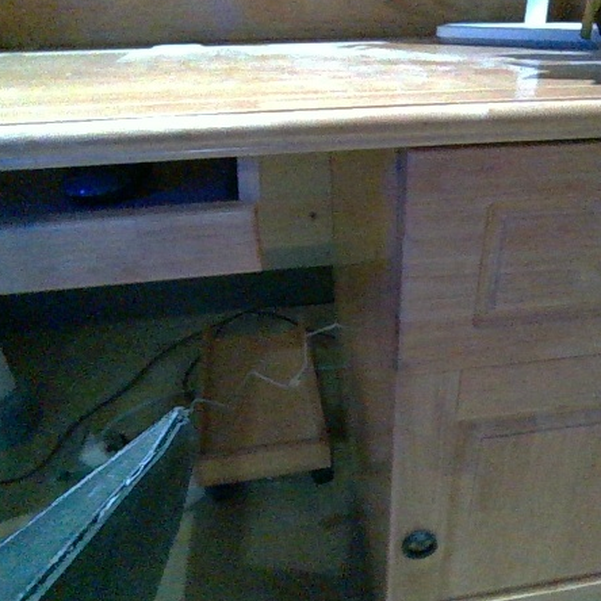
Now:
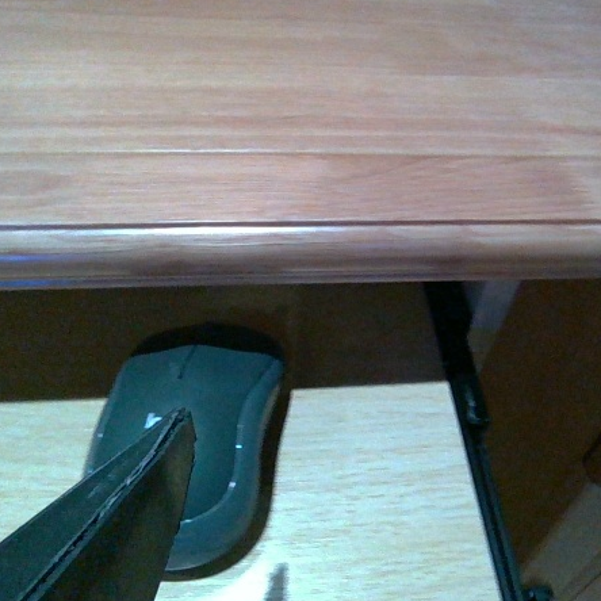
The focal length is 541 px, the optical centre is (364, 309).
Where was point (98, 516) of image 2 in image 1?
on the gripper
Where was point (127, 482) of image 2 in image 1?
on the gripper
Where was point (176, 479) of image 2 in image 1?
on the gripper
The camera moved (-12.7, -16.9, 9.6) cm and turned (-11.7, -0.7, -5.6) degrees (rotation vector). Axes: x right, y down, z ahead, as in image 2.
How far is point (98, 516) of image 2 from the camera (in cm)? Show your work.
Match in image 1: it moves with the camera, so can't triangulate
Estimated depth ≈ 7.1 cm
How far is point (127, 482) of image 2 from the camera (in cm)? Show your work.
Match in image 1: it moves with the camera, so can't triangulate
Estimated depth ≈ 7.8 cm
